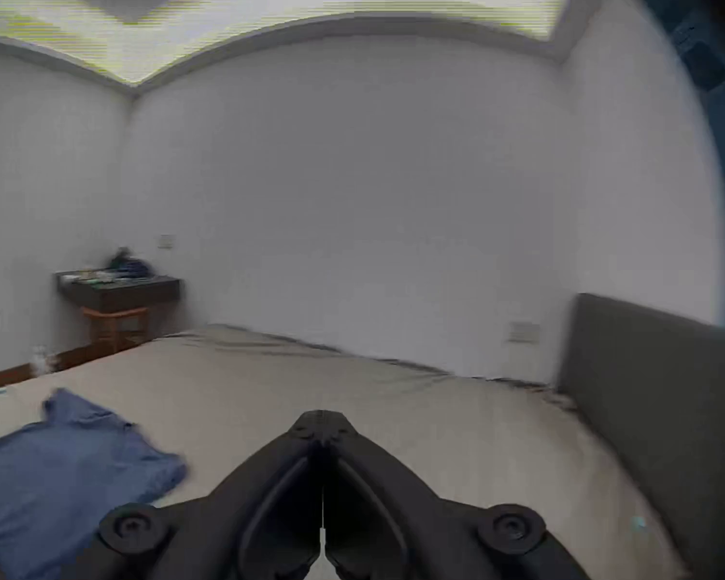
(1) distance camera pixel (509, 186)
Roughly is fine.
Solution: approx. 118 cm
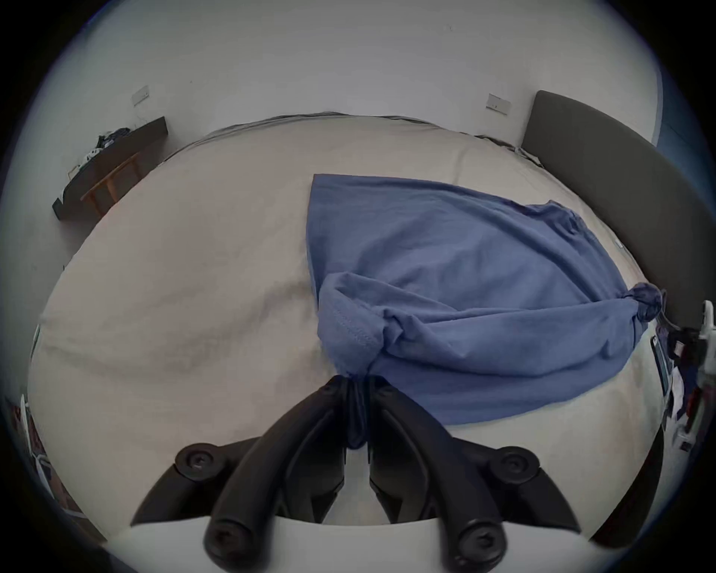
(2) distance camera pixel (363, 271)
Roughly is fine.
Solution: approx. 19 cm
